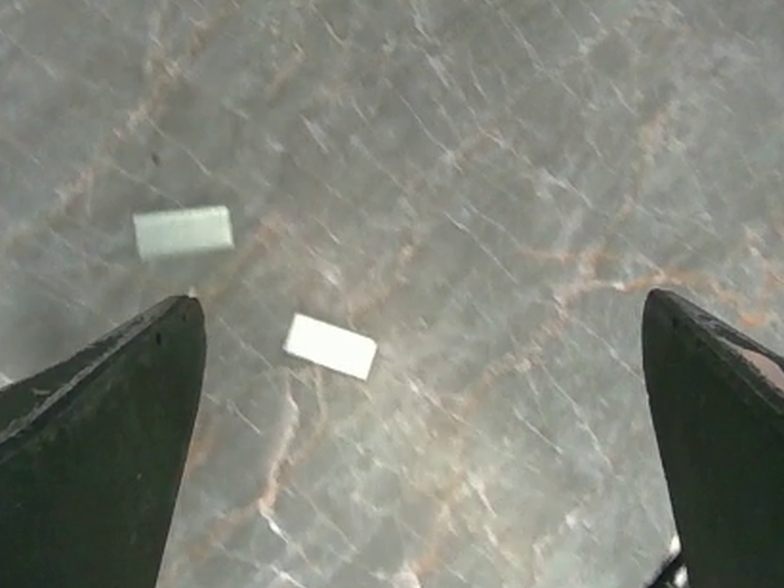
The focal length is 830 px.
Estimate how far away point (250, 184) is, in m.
0.243
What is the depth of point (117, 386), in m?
0.107
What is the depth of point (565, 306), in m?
0.279
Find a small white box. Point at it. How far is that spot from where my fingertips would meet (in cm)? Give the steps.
Where the fingertips would meet: at (419, 314), depth ≈ 14.9 cm
Small white box: at (319, 342), depth ≈ 24.4 cm
Forward = object depth - fingertip depth = 24.4 - 14.9 = 9.5 cm
Right of the fingertips ≈ -3.1 cm
Down from the fingertips ≈ 2.0 cm
Total distance = √(forward² + right² + down²) = √(9.5² + (-3.1)² + 2.0²) = 10.2 cm
